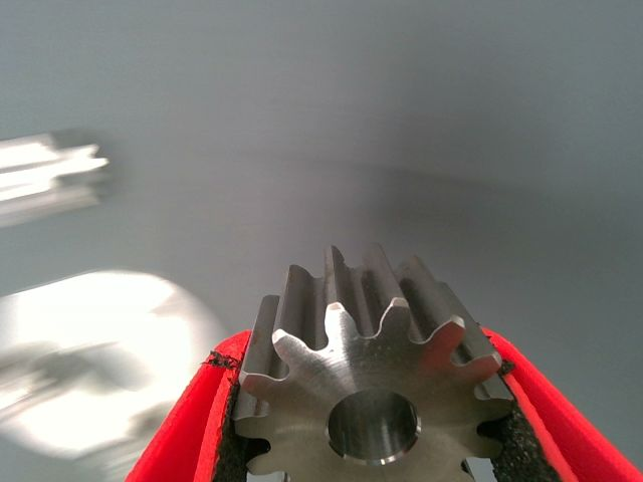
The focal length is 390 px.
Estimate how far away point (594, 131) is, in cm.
21.4
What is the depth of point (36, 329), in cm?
22.3
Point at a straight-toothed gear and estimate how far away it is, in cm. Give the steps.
Location: (372, 382)
Edges: (243, 364), (499, 364)
Size in pixels = 499 - 243 = 256 px
Real size ≈ 4.5 cm
Distance from the camera = focal length · real size / size in pixels = 390 · 4.5 / 256 = 6.9 cm
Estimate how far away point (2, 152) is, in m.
0.19
